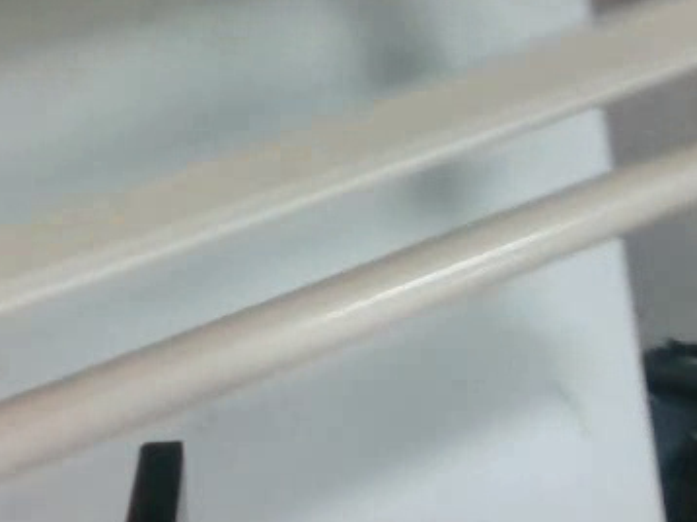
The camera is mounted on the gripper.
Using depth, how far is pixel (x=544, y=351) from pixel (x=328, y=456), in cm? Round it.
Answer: 9 cm
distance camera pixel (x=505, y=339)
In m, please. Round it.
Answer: 0.46 m
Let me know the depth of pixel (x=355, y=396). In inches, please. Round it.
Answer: 18 in
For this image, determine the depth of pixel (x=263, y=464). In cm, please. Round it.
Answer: 43 cm
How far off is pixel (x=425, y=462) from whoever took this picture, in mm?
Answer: 441 mm
